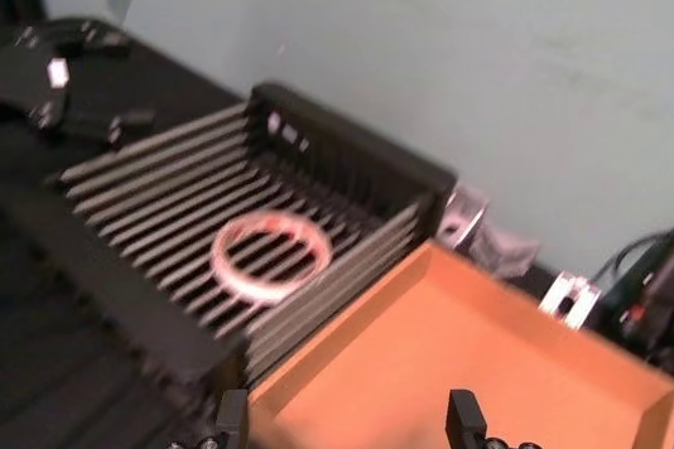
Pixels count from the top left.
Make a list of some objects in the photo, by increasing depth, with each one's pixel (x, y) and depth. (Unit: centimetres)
- white plastic bracket: [571, 299], 40.8 cm
- pink ring: [298, 227], 42.1 cm

